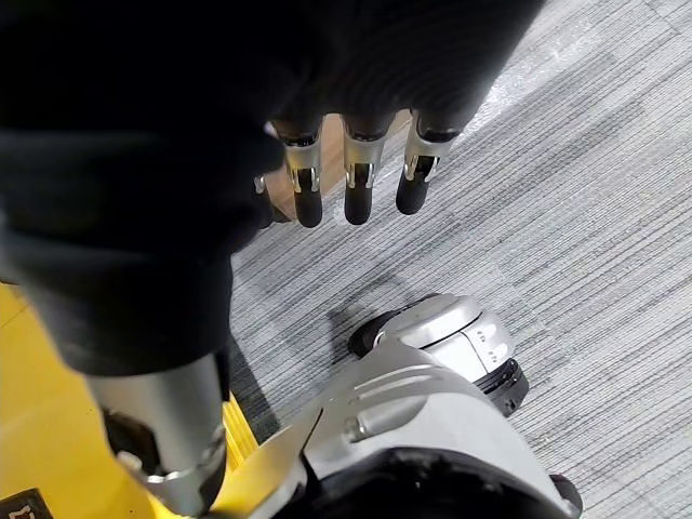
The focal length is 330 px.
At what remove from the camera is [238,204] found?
61 mm

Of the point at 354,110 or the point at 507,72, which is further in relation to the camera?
the point at 507,72

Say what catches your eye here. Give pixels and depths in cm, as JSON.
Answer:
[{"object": "grey carpet floor", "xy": [563, 216], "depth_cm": 51.5}]

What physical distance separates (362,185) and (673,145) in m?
0.62

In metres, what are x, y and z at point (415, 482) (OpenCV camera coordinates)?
(0.042, 0.112, 0.172)

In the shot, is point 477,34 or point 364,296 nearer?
point 477,34

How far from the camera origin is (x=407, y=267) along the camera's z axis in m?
0.55

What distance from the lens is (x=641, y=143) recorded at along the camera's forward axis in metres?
0.50

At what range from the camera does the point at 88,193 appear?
0.149 ft

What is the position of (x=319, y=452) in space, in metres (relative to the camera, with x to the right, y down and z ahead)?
(-0.007, 0.081, 0.144)

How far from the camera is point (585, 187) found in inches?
20.20

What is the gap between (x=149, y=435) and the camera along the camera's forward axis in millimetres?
67

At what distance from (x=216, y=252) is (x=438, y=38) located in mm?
56

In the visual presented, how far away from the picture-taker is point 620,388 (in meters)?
0.48

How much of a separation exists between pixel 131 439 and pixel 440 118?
0.366 feet

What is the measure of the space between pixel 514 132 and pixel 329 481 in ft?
1.98

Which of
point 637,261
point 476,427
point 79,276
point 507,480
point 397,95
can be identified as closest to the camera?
point 79,276

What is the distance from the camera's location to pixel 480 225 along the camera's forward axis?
536 mm
